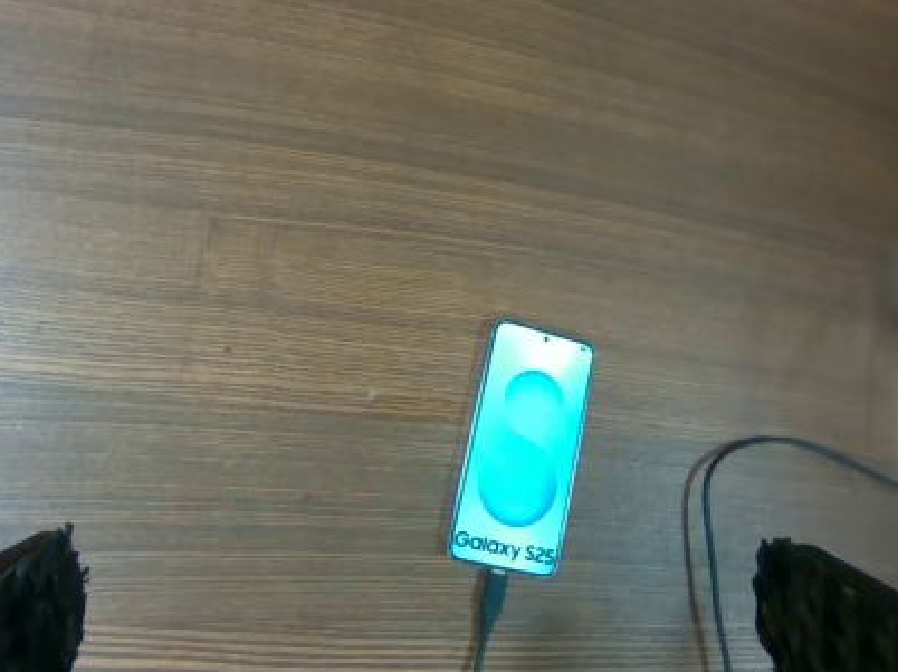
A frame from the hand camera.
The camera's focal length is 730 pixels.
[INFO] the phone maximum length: 5.7 inches
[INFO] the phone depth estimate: 17.6 inches
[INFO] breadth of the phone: 2.7 inches
